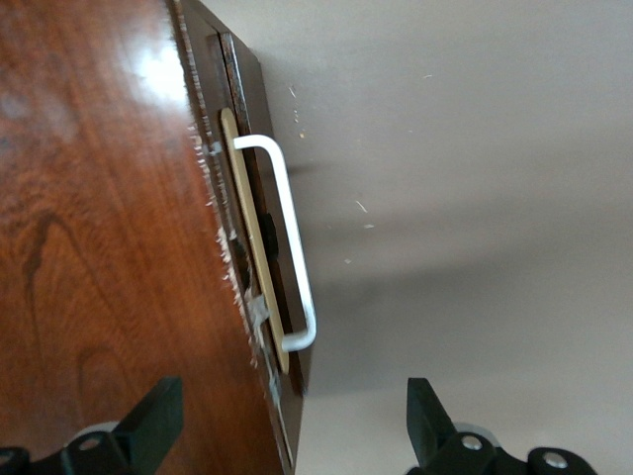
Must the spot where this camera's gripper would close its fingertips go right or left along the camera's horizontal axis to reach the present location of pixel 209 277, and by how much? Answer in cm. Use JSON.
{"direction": "left", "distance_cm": 5.7}

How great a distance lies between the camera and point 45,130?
0.694ft

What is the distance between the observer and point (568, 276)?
444 mm

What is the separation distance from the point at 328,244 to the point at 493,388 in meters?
0.28

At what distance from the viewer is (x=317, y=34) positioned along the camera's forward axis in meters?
0.38

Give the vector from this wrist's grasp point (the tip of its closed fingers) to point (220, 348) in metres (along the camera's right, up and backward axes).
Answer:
(-0.054, -0.007, -0.083)

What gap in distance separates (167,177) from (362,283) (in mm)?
289

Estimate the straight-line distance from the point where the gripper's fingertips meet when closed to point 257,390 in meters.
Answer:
0.10

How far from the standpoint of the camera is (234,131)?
265mm

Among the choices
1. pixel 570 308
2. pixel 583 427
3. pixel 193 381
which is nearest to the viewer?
pixel 193 381

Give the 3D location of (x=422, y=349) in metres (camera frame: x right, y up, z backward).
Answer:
(0.129, -0.135, -0.478)

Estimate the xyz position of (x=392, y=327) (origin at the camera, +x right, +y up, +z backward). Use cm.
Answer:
(8.9, -10.5, -47.1)

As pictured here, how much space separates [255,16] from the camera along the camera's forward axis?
0.38 metres

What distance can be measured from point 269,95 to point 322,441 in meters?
0.45

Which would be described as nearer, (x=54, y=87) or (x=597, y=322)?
(x=54, y=87)

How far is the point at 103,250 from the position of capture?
230 mm

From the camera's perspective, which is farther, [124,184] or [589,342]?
[589,342]

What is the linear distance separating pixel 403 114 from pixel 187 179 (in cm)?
26.5

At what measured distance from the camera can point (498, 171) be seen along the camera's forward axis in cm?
41.5

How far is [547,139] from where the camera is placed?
403mm

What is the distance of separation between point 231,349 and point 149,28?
0.622 ft

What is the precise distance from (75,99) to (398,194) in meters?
0.31

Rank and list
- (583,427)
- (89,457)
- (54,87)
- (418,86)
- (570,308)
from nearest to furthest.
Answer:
(89,457), (54,87), (418,86), (570,308), (583,427)

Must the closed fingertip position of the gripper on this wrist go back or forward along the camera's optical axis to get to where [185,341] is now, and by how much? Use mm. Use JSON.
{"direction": "forward", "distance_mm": 82}

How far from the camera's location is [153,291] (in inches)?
9.33

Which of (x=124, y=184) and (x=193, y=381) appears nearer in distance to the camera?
(x=124, y=184)

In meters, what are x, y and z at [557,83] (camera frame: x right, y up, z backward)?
(0.243, 0.161, -0.388)
